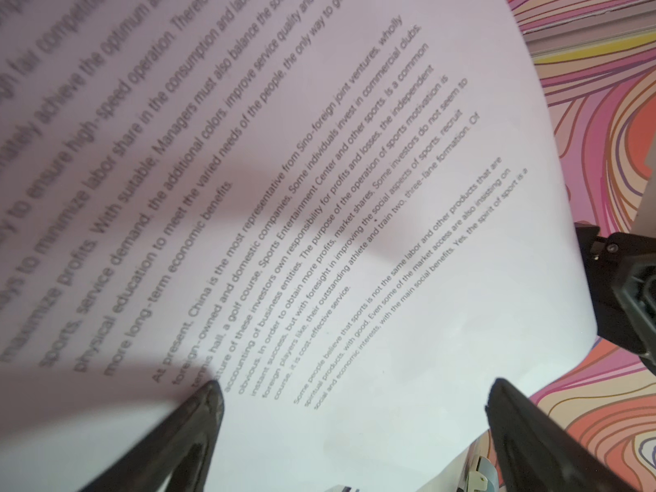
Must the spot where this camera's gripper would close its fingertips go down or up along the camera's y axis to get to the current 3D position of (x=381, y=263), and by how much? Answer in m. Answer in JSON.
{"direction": "up", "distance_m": 0.043}

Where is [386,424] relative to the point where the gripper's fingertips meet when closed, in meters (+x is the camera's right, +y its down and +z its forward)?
(0.027, 0.048, 0.065)

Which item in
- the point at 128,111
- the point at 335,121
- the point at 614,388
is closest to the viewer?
the point at 128,111

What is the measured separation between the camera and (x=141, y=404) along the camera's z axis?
0.284ft

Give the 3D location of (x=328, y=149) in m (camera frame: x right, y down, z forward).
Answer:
(0.001, -0.032, 0.097)

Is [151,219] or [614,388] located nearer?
[151,219]

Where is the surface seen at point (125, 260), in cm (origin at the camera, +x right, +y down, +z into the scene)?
(-5.4, 0.3, 7.9)

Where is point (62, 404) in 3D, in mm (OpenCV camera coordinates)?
(-64, 36, 74)

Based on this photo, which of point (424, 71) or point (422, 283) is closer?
point (424, 71)

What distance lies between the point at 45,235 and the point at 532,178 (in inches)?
6.47

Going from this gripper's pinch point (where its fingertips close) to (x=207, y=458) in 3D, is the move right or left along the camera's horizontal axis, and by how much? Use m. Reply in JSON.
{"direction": "left", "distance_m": 0.045}

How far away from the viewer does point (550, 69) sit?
0.444 meters

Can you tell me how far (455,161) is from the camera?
106 millimetres

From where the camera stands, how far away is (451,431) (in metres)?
0.179

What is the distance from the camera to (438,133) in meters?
0.101

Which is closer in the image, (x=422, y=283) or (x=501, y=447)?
(x=501, y=447)

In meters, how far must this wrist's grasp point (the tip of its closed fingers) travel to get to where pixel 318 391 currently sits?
0.045

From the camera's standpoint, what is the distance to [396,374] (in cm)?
14.5

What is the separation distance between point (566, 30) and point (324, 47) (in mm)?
575

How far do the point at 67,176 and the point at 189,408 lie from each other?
6.3 centimetres

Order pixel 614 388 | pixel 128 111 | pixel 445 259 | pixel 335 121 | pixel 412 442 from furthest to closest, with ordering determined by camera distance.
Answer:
pixel 614 388, pixel 412 442, pixel 445 259, pixel 335 121, pixel 128 111

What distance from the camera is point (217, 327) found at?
100 mm

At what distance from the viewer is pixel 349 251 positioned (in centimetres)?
11.4

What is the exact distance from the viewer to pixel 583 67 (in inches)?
16.42

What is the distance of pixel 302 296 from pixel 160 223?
0.057 metres

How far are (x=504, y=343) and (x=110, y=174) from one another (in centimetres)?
19.0

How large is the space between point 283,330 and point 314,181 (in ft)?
0.192
